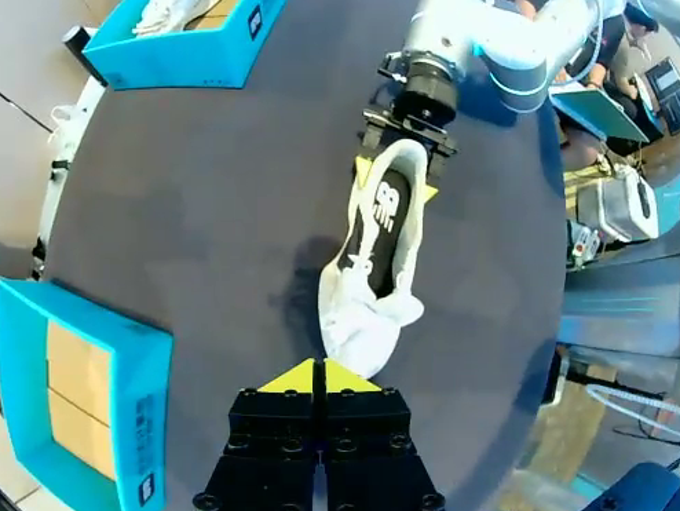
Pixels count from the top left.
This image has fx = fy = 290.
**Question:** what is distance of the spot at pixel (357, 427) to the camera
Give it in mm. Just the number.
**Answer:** 72

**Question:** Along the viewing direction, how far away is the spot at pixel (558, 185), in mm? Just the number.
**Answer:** 454

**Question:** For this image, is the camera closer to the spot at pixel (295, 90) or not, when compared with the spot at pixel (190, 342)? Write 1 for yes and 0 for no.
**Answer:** 0

